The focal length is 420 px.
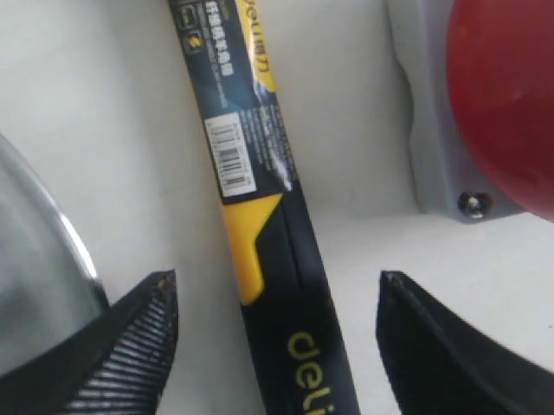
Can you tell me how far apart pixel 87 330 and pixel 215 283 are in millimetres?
66

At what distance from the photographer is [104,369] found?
7.2 centimetres

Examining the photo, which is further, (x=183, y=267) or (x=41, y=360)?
(x=183, y=267)

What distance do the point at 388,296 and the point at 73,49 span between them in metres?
0.119

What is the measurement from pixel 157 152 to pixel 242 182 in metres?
0.035

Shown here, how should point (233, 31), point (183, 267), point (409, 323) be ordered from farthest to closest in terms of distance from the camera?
1. point (183, 267)
2. point (233, 31)
3. point (409, 323)

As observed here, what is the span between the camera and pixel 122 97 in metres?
0.138

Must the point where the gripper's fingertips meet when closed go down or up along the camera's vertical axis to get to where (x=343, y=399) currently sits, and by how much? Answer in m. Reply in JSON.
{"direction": "down", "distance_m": 0.034}

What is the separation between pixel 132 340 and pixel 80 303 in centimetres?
5.2

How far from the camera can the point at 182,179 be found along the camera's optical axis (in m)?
0.143

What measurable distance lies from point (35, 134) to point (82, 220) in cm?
3.0

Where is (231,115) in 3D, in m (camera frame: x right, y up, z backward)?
(-0.013, 0.021, -0.123)

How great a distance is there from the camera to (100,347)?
0.077 meters

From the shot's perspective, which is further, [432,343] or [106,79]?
[106,79]

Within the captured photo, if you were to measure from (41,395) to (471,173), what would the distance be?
11.9 centimetres

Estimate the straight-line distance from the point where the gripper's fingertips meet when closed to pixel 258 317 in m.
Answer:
0.014

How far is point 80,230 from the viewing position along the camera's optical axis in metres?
0.140

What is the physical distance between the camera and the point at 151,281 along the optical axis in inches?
4.18

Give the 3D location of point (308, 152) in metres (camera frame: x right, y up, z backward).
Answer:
(0.012, 0.013, -0.149)

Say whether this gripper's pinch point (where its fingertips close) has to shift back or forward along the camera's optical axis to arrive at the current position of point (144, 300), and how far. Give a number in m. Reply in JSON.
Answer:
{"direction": "back", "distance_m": 0.024}

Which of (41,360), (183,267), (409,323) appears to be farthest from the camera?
(183,267)

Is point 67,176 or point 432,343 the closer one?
point 432,343

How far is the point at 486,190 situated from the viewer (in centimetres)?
12.9

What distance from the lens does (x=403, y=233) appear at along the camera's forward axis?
15.7 centimetres

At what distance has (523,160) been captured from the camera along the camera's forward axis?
110 millimetres

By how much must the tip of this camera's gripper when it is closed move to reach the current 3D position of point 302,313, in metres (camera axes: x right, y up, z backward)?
(0.007, -0.006, -0.010)

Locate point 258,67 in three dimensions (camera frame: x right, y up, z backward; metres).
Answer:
(-0.005, 0.035, -0.124)
